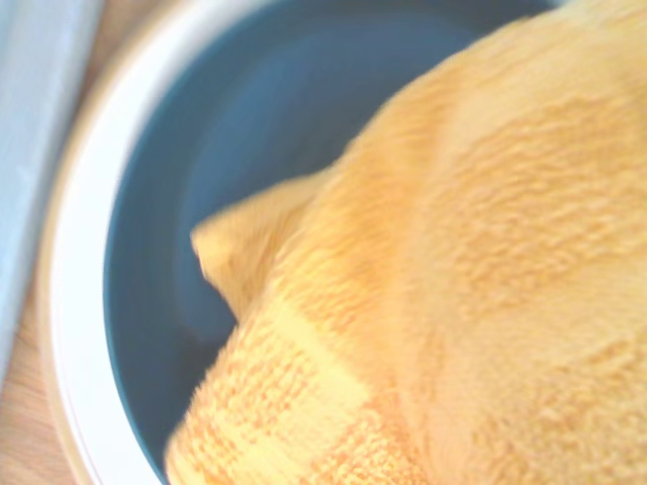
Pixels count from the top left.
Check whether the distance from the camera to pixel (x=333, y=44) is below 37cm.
Yes.

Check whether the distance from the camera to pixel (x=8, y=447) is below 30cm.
Yes.

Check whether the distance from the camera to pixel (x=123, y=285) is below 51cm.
Yes.

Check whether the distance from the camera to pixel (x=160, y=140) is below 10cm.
No.

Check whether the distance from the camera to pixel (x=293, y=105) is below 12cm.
No.

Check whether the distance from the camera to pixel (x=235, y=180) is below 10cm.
No.

